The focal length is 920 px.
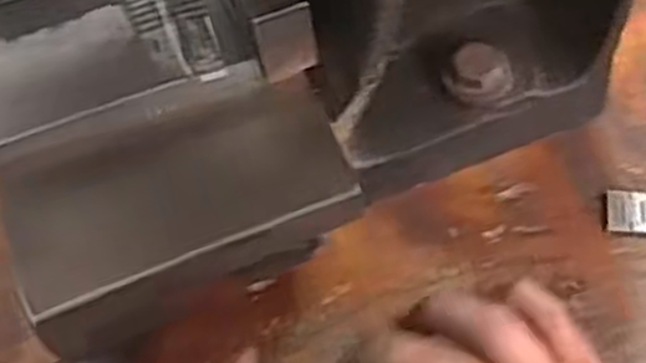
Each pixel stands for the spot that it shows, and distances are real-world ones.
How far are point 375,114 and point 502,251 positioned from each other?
0.08 meters

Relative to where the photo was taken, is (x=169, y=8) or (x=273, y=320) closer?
(x=169, y=8)

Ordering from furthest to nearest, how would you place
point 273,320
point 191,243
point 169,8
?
point 273,320
point 169,8
point 191,243

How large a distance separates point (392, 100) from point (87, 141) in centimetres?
13.5

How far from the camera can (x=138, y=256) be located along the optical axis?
0.30 meters

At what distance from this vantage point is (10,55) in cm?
33.3

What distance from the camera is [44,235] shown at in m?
0.30

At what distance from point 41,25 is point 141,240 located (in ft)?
0.30

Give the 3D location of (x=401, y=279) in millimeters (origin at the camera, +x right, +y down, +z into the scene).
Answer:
(32, 40, 377)

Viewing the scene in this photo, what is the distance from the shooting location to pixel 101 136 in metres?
0.32

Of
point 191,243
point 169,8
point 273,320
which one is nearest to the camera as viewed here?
point 191,243

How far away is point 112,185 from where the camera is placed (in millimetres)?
311

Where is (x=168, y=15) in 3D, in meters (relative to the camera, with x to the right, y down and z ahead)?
(-0.054, -0.059, 0.336)

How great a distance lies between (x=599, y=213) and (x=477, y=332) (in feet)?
0.34

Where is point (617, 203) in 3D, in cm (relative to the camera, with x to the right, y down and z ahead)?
(12.5, 0.9, 38.0)

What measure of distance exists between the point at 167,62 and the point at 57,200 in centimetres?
5.9

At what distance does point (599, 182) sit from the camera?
0.39 metres

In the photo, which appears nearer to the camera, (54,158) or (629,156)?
(54,158)

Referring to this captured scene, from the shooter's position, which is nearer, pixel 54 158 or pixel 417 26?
pixel 54 158

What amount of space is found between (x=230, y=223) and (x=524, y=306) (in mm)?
109

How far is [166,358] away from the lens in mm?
370

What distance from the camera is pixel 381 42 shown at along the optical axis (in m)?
0.31

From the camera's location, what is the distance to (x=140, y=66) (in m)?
0.33
